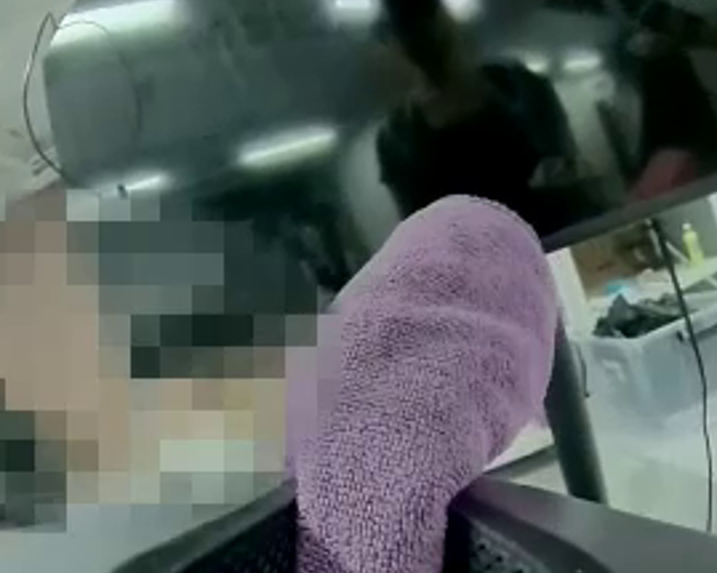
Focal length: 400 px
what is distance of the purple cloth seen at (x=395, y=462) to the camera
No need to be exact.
3 in
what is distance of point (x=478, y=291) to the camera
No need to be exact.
4 in
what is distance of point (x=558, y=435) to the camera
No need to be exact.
17 in
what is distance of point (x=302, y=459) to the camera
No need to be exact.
3 in
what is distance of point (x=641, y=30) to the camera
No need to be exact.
9 in
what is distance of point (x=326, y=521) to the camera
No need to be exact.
3 in
